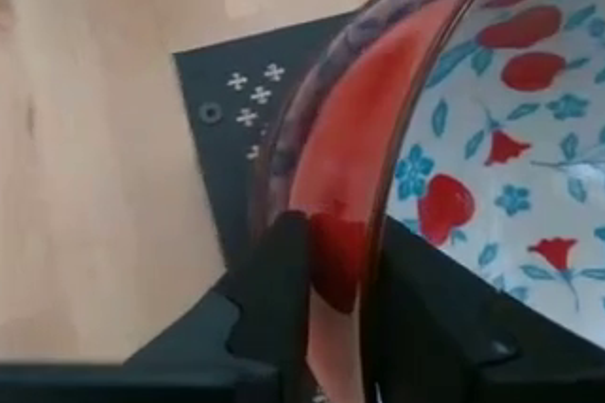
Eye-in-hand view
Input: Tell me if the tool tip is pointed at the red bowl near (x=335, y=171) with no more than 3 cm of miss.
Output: Yes
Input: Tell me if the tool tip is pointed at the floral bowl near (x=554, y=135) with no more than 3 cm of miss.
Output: No
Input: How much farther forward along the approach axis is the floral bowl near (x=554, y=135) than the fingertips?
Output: 6.3 cm
